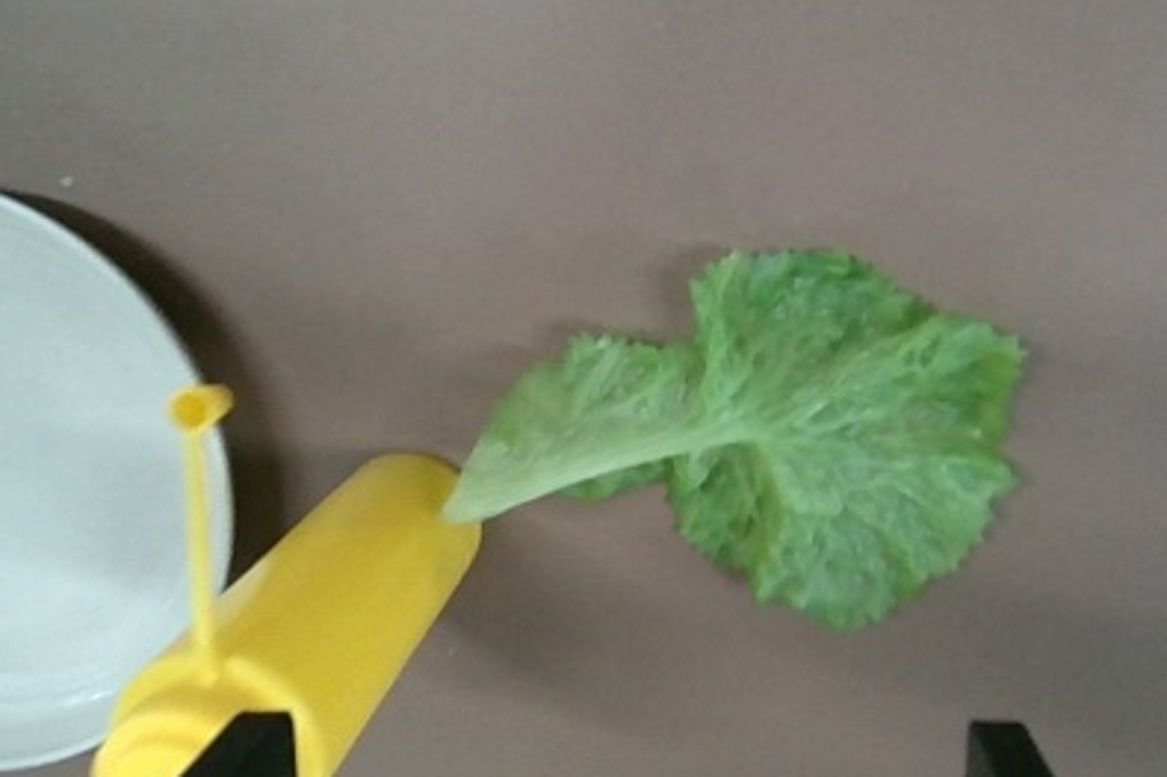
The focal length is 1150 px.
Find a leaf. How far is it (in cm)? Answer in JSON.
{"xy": [784, 426], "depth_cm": 34.2}
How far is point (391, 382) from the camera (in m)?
0.369
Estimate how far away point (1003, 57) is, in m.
0.337
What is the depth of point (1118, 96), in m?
0.338
